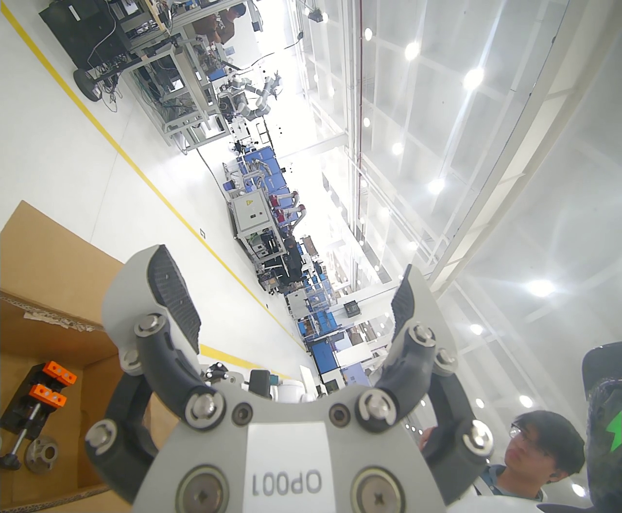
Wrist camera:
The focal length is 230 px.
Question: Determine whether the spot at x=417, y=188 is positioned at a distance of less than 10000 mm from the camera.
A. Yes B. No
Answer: A. Yes

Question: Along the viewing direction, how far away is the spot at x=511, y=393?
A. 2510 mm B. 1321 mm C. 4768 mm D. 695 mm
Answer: C. 4768 mm

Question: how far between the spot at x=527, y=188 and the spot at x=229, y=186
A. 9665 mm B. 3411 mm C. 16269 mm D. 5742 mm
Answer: D. 5742 mm

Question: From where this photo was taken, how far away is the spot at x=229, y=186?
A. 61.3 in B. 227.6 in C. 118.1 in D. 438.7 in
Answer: B. 227.6 in

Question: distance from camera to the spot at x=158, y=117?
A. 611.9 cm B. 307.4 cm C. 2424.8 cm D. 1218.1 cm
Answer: B. 307.4 cm

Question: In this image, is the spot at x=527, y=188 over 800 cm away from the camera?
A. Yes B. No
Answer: B. No

